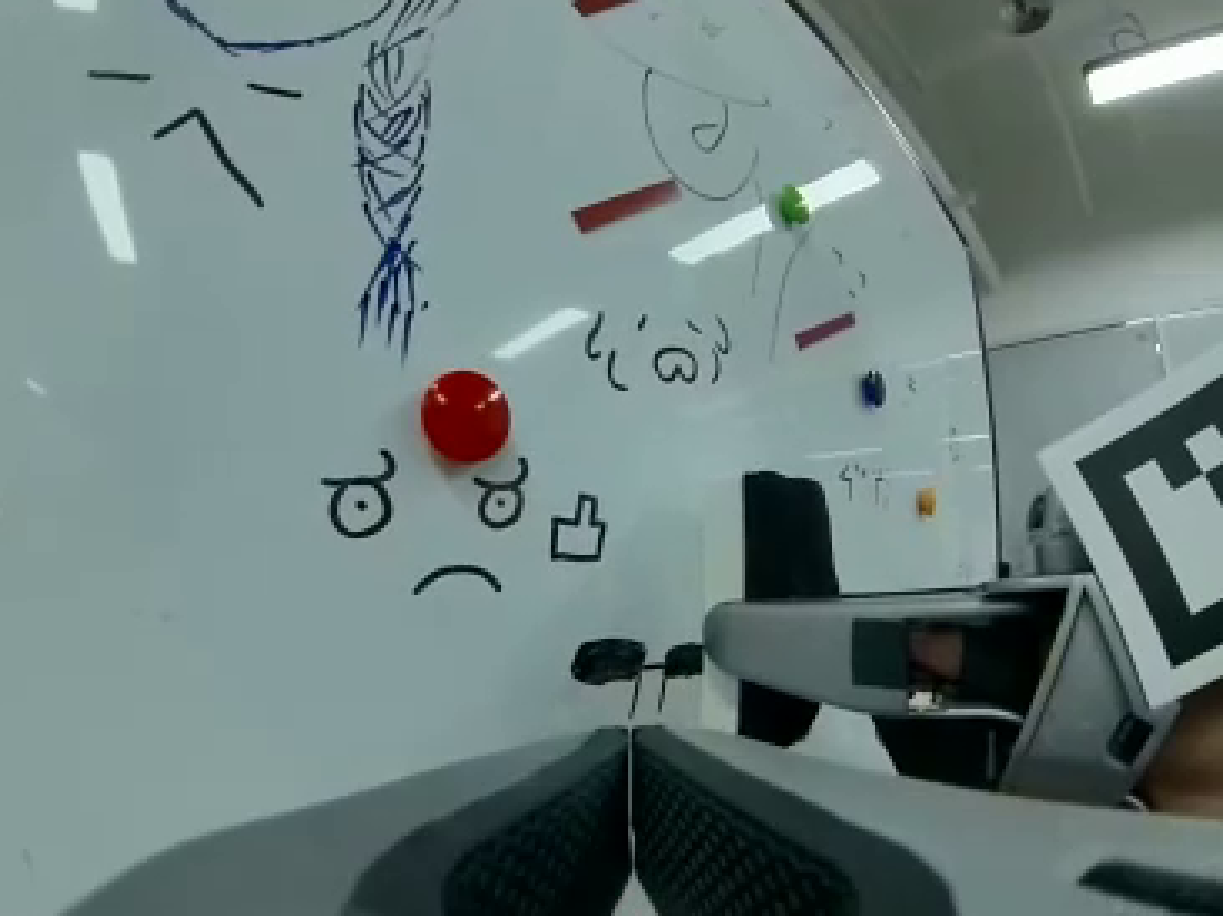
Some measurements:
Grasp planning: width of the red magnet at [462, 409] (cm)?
2.7 centimetres.
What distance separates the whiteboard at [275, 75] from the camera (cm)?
11.9 centimetres.
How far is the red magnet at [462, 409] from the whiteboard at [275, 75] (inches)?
5.2 inches.
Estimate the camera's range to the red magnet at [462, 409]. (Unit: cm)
15.1 centimetres.
